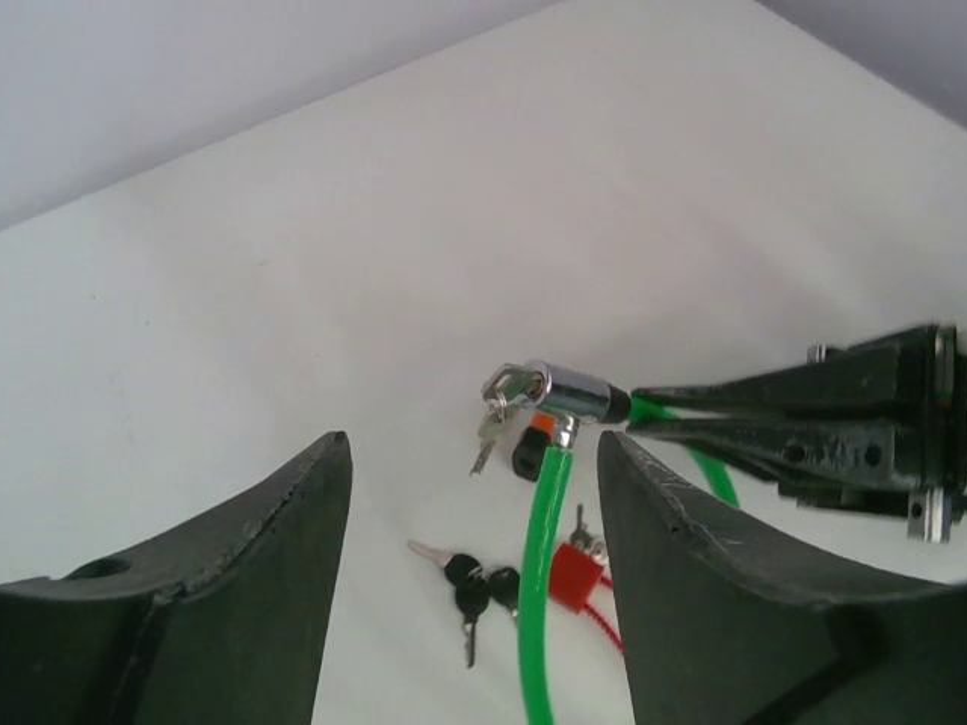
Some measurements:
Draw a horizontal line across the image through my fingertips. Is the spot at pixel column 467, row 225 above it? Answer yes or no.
Yes
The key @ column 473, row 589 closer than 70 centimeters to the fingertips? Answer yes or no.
Yes
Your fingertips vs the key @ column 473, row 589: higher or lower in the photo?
Higher
